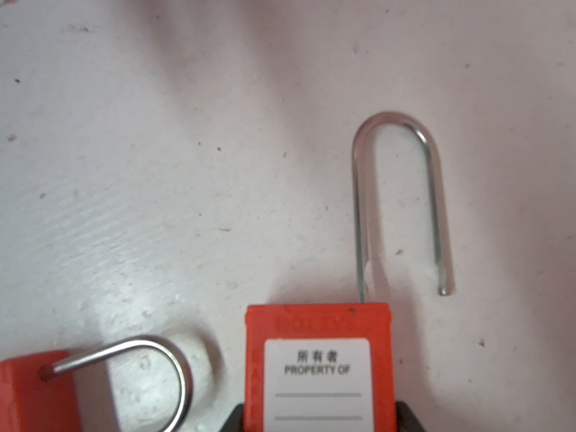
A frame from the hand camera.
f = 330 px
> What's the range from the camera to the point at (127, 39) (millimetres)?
134 mm
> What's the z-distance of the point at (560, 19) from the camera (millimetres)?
113 mm
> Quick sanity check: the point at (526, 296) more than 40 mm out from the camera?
Yes
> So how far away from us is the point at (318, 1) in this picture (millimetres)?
127 mm
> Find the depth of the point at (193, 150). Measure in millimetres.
120 mm
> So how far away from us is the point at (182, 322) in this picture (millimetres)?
108 mm
